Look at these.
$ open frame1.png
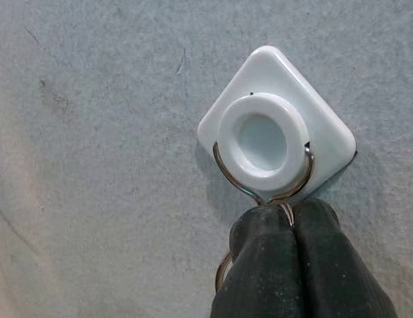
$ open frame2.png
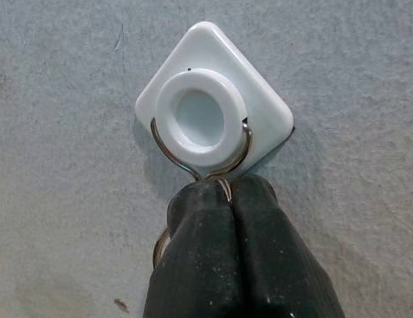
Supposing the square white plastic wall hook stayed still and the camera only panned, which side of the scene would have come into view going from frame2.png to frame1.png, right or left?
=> left
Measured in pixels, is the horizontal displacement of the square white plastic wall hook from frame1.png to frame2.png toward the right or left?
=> left
